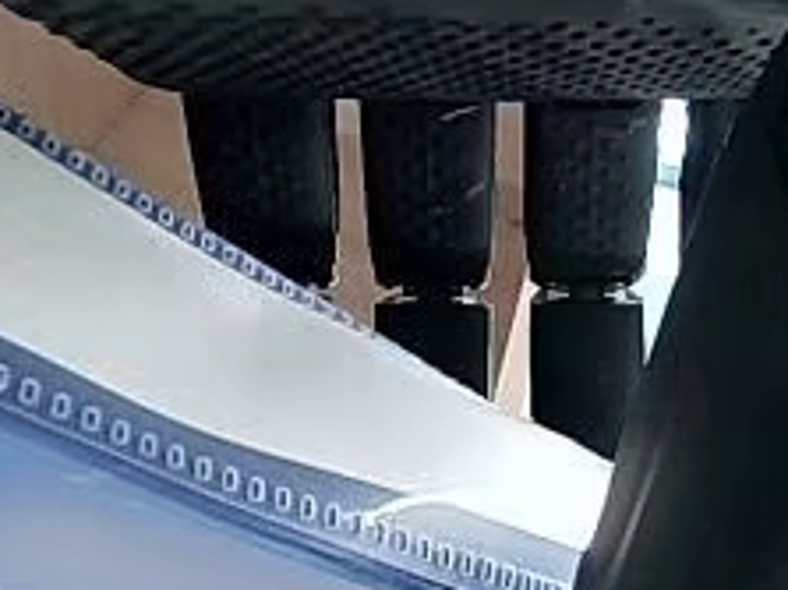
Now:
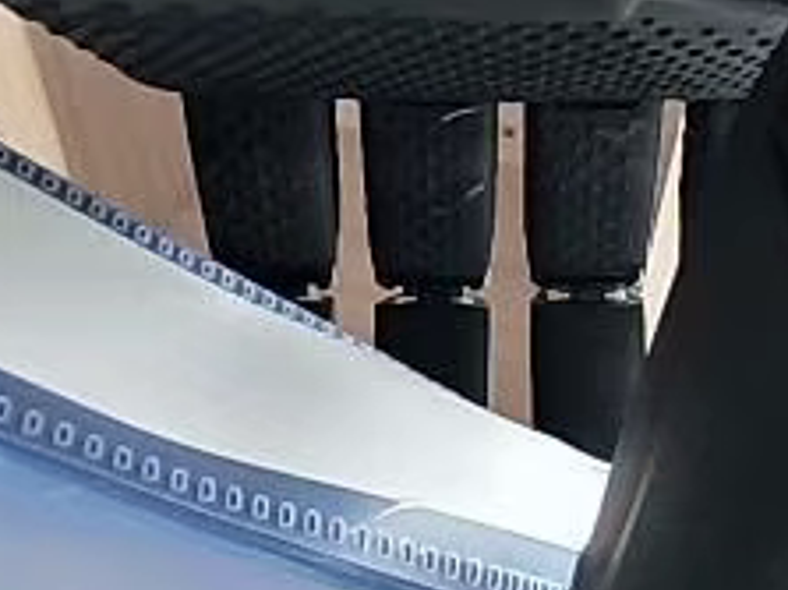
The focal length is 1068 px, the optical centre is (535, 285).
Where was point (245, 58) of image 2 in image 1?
on the gripper
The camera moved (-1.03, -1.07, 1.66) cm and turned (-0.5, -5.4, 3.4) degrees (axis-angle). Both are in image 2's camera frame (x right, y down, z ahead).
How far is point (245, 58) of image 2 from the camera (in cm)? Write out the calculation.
In image 1: it moves with the camera, so can't triangulate
Depth ≈ 11.5 cm
